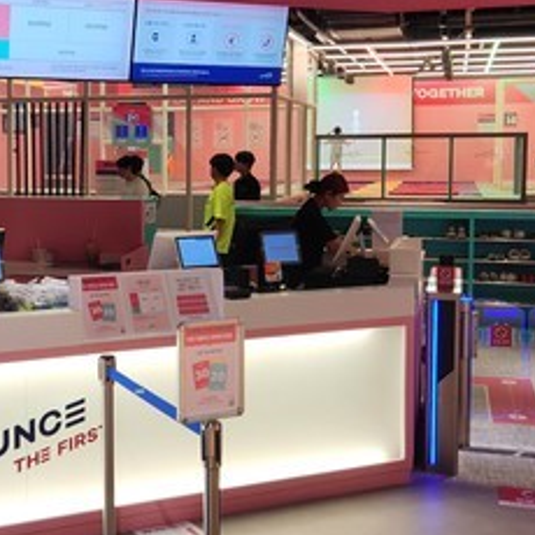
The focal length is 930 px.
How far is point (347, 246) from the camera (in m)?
5.175
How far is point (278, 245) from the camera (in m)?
4.980
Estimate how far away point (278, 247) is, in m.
4.980
